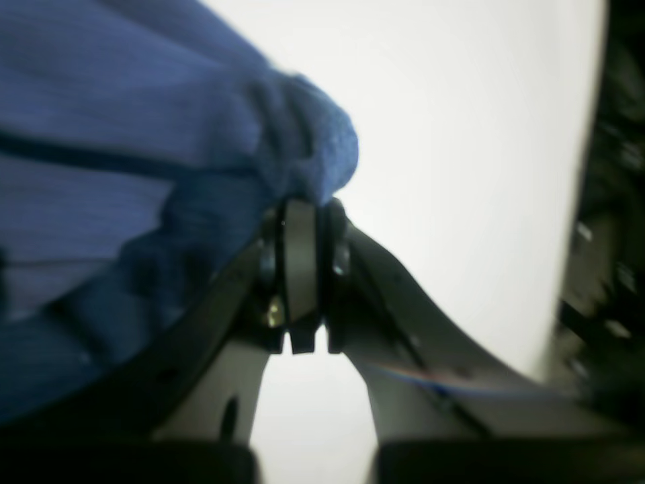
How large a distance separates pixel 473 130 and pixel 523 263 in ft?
0.538

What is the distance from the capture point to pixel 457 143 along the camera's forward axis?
300mm

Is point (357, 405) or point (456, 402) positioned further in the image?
point (357, 405)

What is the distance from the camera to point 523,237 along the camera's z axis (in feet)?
1.269

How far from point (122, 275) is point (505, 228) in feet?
1.104

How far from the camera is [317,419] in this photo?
0.226m

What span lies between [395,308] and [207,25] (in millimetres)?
159

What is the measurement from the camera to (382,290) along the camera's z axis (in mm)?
75

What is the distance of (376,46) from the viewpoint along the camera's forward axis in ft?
0.780

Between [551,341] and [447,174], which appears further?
[551,341]

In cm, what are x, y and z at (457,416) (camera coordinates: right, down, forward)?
(1.8, 2.3, 4.9)

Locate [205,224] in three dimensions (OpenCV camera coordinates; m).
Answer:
(-0.052, -0.008, 0.168)

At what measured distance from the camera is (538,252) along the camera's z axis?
41.0 centimetres

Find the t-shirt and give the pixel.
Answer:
[74,135]

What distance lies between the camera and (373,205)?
9.58 inches

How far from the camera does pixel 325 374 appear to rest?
0.228 metres

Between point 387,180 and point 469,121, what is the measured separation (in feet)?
0.388

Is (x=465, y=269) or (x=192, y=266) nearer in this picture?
(x=192, y=266)
